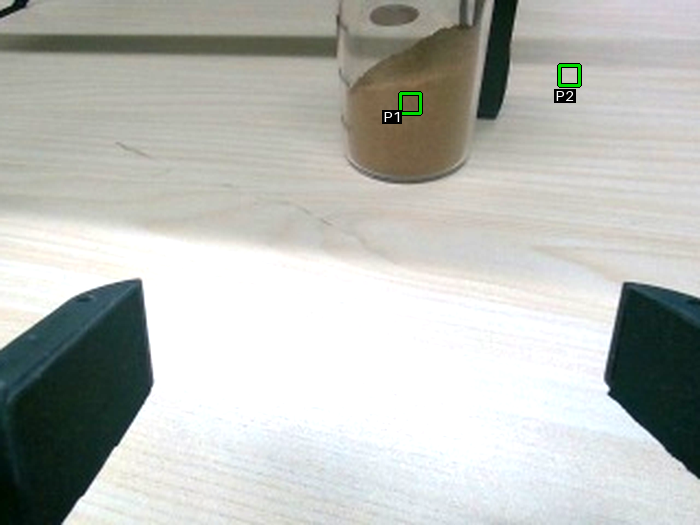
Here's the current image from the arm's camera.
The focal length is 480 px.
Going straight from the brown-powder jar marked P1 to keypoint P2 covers nineteen centimetres.
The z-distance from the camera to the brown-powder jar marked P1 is twenty-five centimetres.
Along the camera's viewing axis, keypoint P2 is thirty-six centimetres out.
